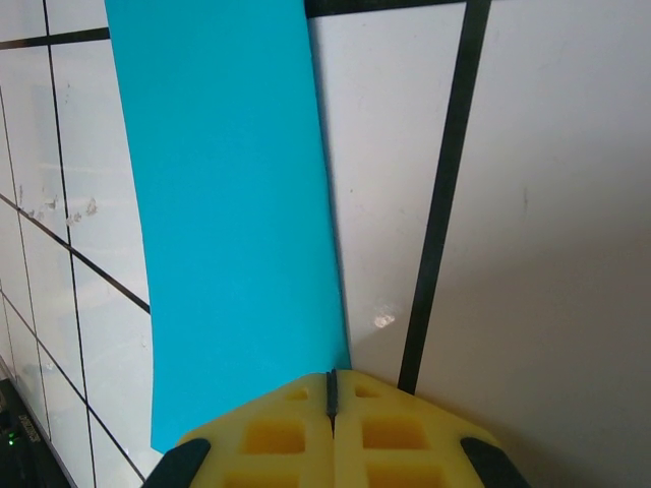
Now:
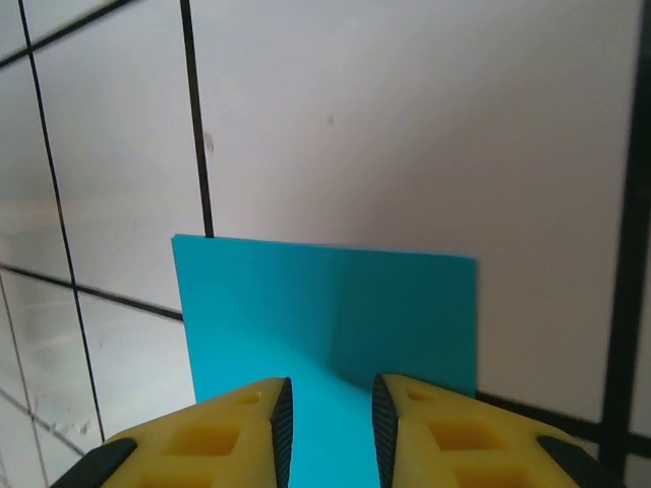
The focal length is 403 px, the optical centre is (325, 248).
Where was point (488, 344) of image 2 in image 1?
out of view
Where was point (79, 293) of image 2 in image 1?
[52, 45]
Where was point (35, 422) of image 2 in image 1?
[20, 213]
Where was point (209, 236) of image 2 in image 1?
out of view
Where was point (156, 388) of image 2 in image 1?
[105, 129]
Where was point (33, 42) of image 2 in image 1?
out of view
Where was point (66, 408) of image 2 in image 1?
[41, 188]
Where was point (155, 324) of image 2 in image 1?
[107, 51]
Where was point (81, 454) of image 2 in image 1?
[51, 235]
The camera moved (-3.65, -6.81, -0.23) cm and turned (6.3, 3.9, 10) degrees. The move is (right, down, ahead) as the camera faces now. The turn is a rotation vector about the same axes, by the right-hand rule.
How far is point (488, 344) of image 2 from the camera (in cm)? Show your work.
Same point in image 1: out of view, so can't triangulate
Depth ≈ 7.7 cm
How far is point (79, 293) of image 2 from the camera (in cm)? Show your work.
Same point in image 1: (52, 45)
Lens distortion: small
Without the rotation = (52, 45) rotated by (-6.3, -3.9, -10) degrees = (-5, 141)
Parallax in y = 141 - 293 = -152 px
Pixels from centre = 141 - 248 = -107 px
Depth = (focal length · move down - pixels from centre · move ahead) / parallax = (403 · (-6.81) - (-107) · (-0.23)) / (-152) = (-2744.43 - 24.61) / (-152) = -2769.04 / (-152) = 18.2 cm
